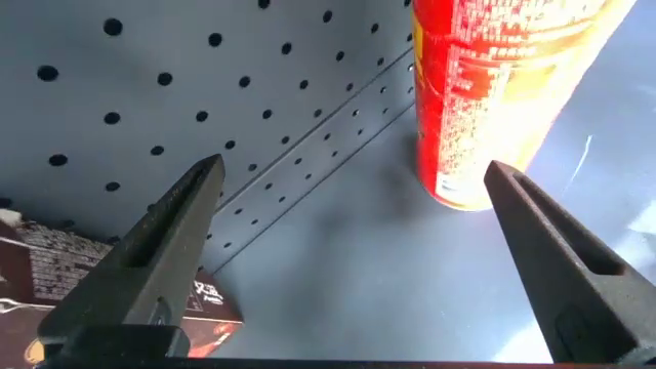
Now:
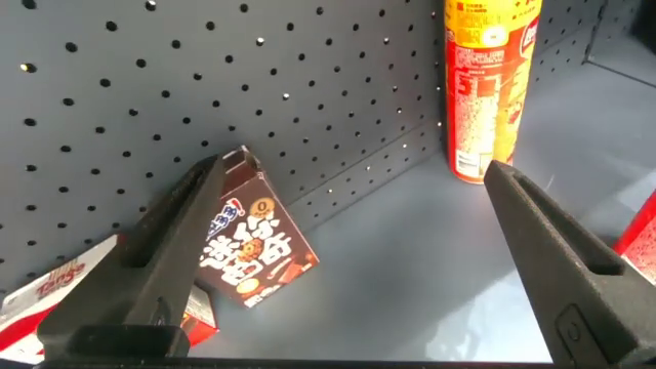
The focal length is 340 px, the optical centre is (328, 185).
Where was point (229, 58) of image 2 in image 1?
out of view
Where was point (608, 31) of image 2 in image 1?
out of view
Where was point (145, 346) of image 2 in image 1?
on the gripper
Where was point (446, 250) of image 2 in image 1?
[438, 282]
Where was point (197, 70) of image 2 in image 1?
out of view
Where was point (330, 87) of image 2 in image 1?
[180, 28]
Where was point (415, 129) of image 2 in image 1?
[371, 82]
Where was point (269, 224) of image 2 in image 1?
hidden
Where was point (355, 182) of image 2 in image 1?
[283, 181]
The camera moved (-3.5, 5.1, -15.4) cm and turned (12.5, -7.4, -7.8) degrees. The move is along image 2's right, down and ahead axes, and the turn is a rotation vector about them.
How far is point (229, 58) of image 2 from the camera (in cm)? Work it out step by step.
In image 1: out of view, so can't triangulate
Depth by eye ≈ 25.0 cm
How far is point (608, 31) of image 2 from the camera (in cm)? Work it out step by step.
In image 1: out of view, so can't triangulate
Depth by eye ≈ 41.2 cm
